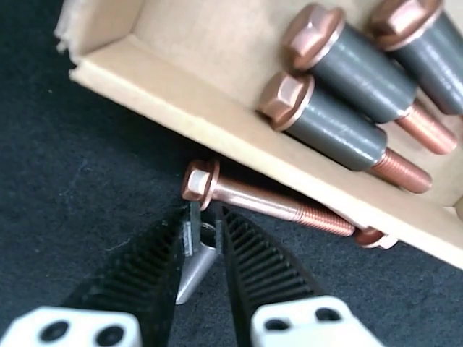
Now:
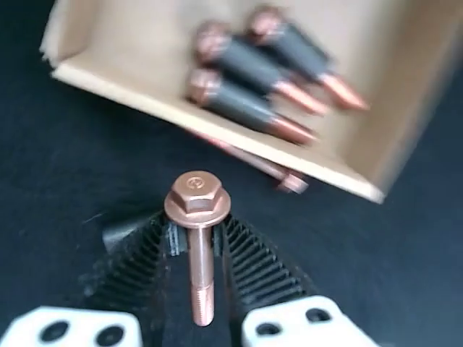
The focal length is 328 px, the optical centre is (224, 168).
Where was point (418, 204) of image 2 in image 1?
out of view
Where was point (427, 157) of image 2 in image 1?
out of view
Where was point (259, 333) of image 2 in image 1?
on the gripper
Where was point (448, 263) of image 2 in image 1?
out of view
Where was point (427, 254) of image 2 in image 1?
out of view
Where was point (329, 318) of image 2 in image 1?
on the gripper
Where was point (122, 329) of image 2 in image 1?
on the gripper
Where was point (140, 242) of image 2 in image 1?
on the gripper
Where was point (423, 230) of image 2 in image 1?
out of view
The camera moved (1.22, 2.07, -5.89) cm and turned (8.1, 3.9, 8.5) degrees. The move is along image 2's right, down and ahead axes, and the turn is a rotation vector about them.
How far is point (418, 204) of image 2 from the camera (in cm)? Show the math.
Same point in image 1: out of view, so can't triangulate
Depth by eye ≈ 18.5 cm
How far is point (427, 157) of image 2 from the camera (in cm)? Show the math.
Same point in image 1: out of view, so can't triangulate
Depth by eye ≈ 17.6 cm
